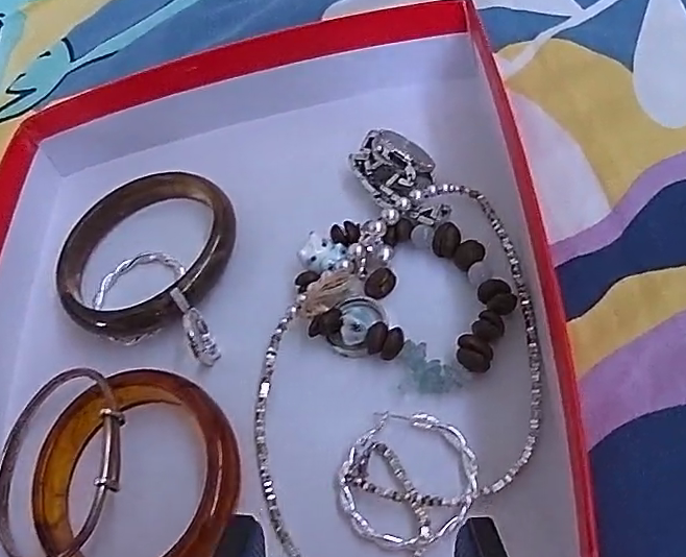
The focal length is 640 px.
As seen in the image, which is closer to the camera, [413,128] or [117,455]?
[117,455]

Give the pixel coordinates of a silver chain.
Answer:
(261, 435)

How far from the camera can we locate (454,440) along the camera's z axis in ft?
0.571

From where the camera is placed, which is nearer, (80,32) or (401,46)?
(401,46)

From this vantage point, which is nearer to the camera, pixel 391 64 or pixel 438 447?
pixel 438 447

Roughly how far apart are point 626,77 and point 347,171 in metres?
0.118

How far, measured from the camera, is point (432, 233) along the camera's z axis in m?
0.212

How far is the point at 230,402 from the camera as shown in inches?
7.89

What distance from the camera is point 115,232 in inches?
10.21

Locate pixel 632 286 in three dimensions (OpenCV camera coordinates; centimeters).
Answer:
(8.8, 0.0, 18.3)

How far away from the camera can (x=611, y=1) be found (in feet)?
0.842

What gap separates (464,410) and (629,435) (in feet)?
0.156

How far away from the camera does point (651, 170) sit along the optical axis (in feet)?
0.670

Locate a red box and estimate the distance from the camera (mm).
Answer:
[537,242], 169 mm

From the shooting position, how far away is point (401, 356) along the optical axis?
19.3 centimetres

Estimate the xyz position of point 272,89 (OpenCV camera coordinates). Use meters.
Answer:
(-0.029, -0.080, 0.262)

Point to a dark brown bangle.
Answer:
[145,252]

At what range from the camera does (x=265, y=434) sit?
19.1cm

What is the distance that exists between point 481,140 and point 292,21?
0.450 ft

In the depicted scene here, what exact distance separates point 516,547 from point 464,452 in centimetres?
3.1
